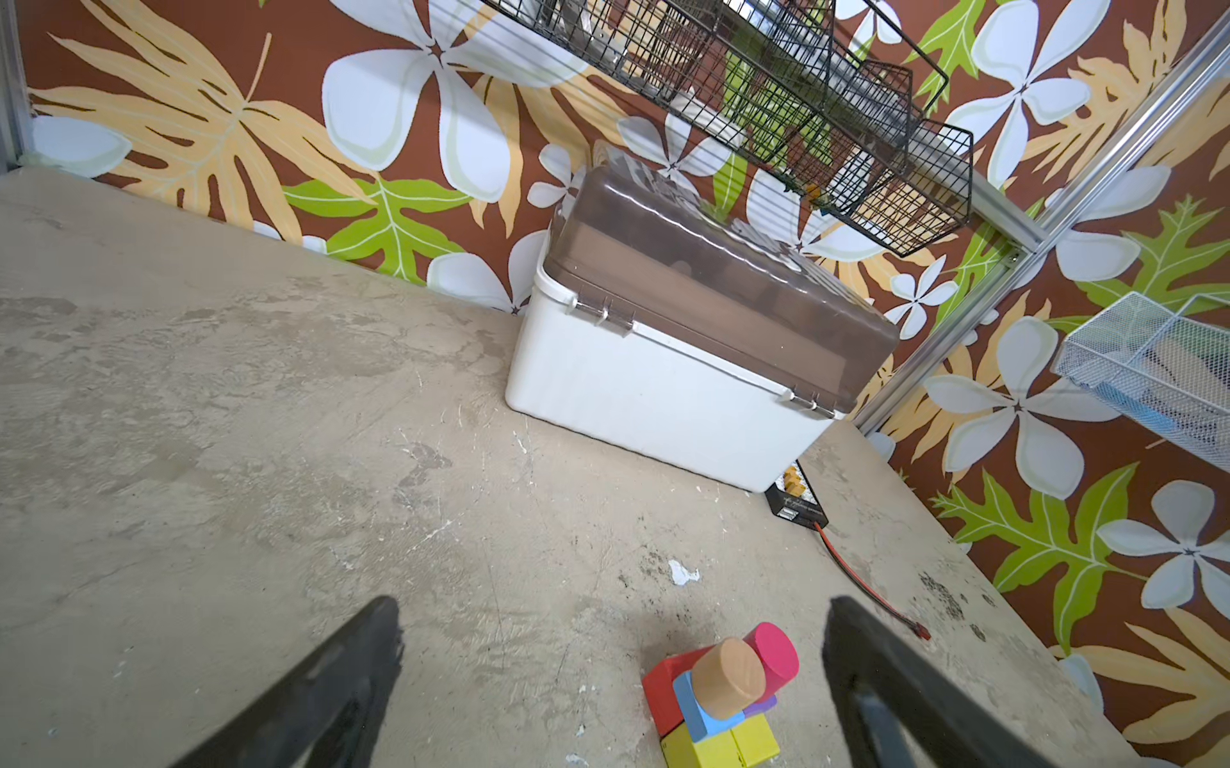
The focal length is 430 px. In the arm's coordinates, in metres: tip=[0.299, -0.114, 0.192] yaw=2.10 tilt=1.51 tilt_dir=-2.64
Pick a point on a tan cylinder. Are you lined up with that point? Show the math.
Tan cylinder: pixel (728, 673)
Where the gripper would land if lowered vertically: below the image
Gap right in the image ≈ 0.122 m
Gap up in the image ≈ 0.066 m
Image right, in the arm's axes = (cos(yaw), sin(yaw)) = (cos(2.10), sin(2.10)) = (-0.505, 0.863)
Image up, in the arm's axes = (-sin(yaw), cos(yaw)) = (-0.863, -0.505)
Move = gap right · image right + gap up · image up = 0.122 · (-0.505, 0.863) + 0.066 · (-0.863, -0.505) = (-0.119, 0.072) m
New position = tip + move = (0.299, -0.114) + (-0.119, 0.072) = (0.180, -0.042) m
Distance to move = √((-0.119)² + 0.072²) = 0.139 m
Lined up (within 0.02 m)? 0.139 ≥ 0.02, so no
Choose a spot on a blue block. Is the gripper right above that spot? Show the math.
Blue block: pixel (702, 726)
Where the gripper would land if lowered vertically: below the image
Gap right in the image ≈ 0.125 m
Gap up in the image ≈ 0.055 m
Image right, in the arm's axes = (cos(yaw), sin(yaw)) = (cos(2.10), sin(2.10)) = (-0.505, 0.863)
Image up, in the arm's axes = (-sin(yaw), cos(yaw)) = (-0.863, -0.505)
Move = gap right · image right + gap up · image up = 0.125 · (-0.505, 0.863) + 0.055 · (-0.863, -0.505) = (-0.111, 0.080) m
New position = tip + move = (0.299, -0.114) + (-0.111, 0.080) = (0.188, -0.034) m
Distance to move = √((-0.111)² + 0.080²) = 0.137 m
Lined up (within 0.02 m)? 0.137 ≥ 0.02, so no
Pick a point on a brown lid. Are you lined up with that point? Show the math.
Brown lid: pixel (698, 276)
Where the gripper would land if lowered vertically: below the image
Gap right in the image ≈ 0.074 m
Gap up in the image ≈ 0.283 m
Image right, in the arm's axes = (cos(yaw), sin(yaw)) = (cos(2.10), sin(2.10)) = (-0.505, 0.863)
Image up, in the arm's axes = (-sin(yaw), cos(yaw)) = (-0.863, -0.505)
Move = gap right · image right + gap up · image up = 0.074 · (-0.505, 0.863) + 0.283 · (-0.863, -0.505) = (-0.282, -0.079) m
New position = tip + move = (0.299, -0.114) + (-0.282, -0.079) = (0.017, -0.193) m
Distance to move = √((-0.282)² + (-0.079)²) = 0.293 m
Lined up (within 0.02 m)? 0.293 ≥ 0.02, so no
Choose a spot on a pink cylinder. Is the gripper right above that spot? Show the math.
Pink cylinder: pixel (766, 638)
Where the gripper would land if lowered vertically: below the image
Gap right in the image ≈ 0.154 m
Gap up in the image ≈ 0.089 m
Image right, in the arm's axes = (cos(yaw), sin(yaw)) = (cos(2.10), sin(2.10)) = (-0.505, 0.863)
Image up, in the arm's axes = (-sin(yaw), cos(yaw)) = (-0.863, -0.505)
Move = gap right · image right + gap up · image up = 0.154 · (-0.505, 0.863) + 0.089 · (-0.863, -0.505) = (-0.155, 0.088) m
New position = tip + move = (0.299, -0.114) + (-0.155, 0.088) = (0.144, -0.026) m
Distance to move = √((-0.155)² + 0.088²) = 0.178 m
Lined up (within 0.02 m)? 0.178 ≥ 0.02, so no
